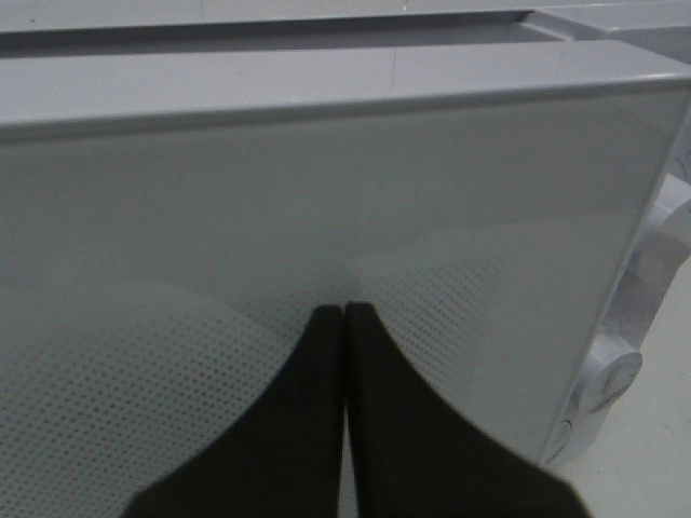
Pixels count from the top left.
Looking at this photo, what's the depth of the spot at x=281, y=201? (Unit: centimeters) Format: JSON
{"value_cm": 10.7}
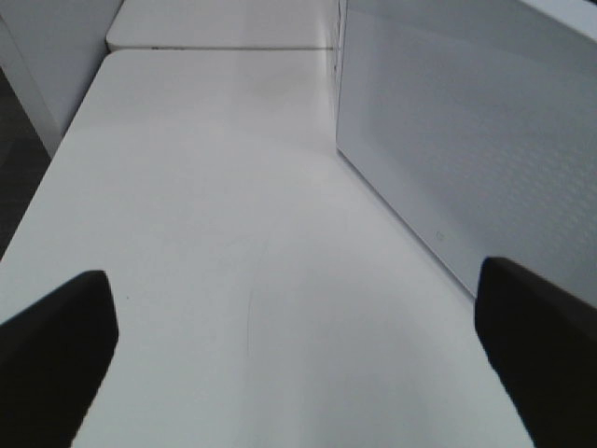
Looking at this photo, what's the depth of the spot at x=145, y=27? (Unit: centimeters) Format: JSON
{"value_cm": 76.3}
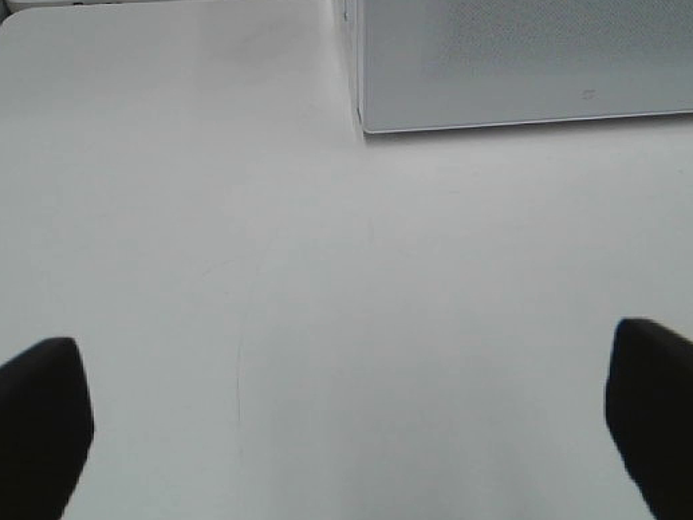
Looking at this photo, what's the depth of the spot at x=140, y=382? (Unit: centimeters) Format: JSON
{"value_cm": 40.0}
